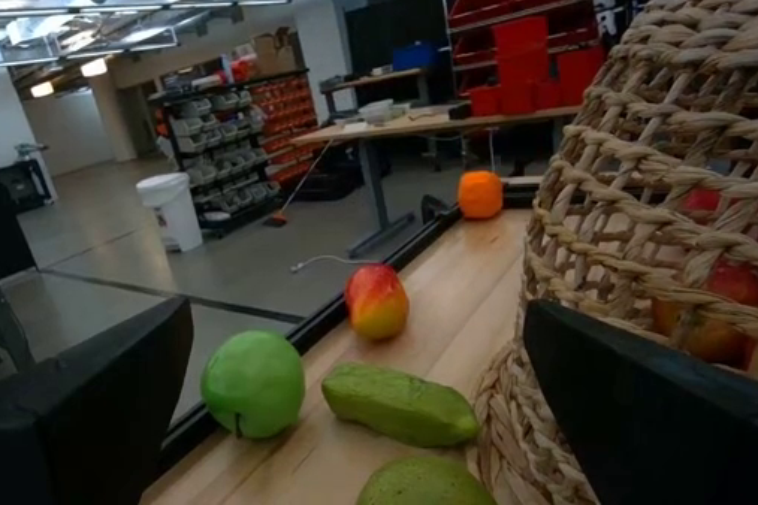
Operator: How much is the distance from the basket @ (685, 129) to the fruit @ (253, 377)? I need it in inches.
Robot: The distance is about 11.8 inches.
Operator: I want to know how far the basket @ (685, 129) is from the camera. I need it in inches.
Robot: Looks like 7.2 inches.
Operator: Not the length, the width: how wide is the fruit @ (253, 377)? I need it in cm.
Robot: I'd estimate 7.9 centimetres.
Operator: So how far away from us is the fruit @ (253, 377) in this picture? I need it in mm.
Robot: About 363 millimetres.
